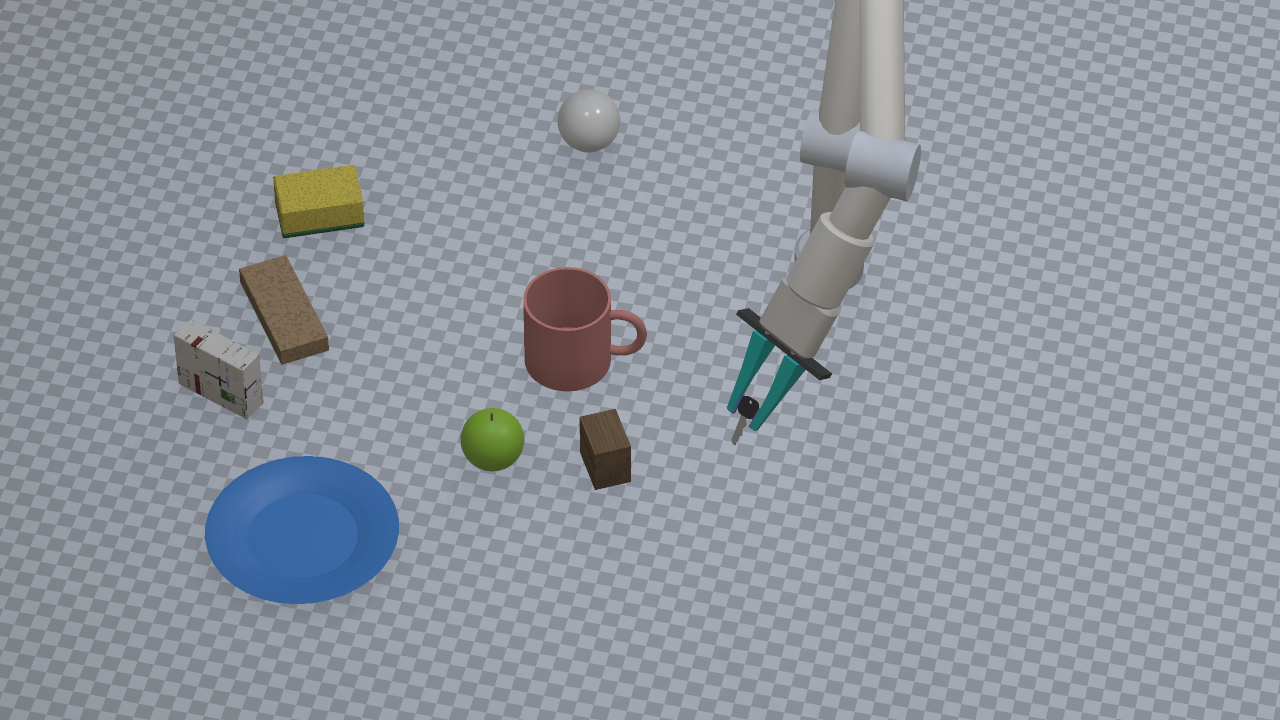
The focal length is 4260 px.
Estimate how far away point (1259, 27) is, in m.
4.664
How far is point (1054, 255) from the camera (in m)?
4.428
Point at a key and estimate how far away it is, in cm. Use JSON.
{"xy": [745, 414], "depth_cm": 411.4}
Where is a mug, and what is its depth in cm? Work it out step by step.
Pixel: (572, 329)
Edge pixels: (526, 287), (607, 370)
Span in the image = sqrt((607 - 526)^2 + (370 - 287)^2) = 116 px
True span ≈ 11.7 cm
Distance from the camera = focal length * true span / span in the image = 4260 * 11.7 / 116 = 429.7 cm
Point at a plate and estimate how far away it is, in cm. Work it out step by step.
Pixel: (302, 530)
Edge pixels: (205, 530), (398, 530)
Span in the image = 398 - 205 = 193 px
True span ≈ 18.8 cm
Distance from the camera = focal length * true span / span in the image = 4260 * 18.8 / 193 = 415.0 cm
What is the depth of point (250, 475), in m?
4.198
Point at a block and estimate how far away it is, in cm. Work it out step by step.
Pixel: (605, 449)
Edge pixels: (597, 413), (613, 485)
Span in the image = sqrt((613 - 597)^2 + (485 - 413)^2) = 74 px
True span ≈ 7.3 cm
Distance from the camera = focal length * true span / span in the image = 4260 * 7.3 / 74 = 420.2 cm
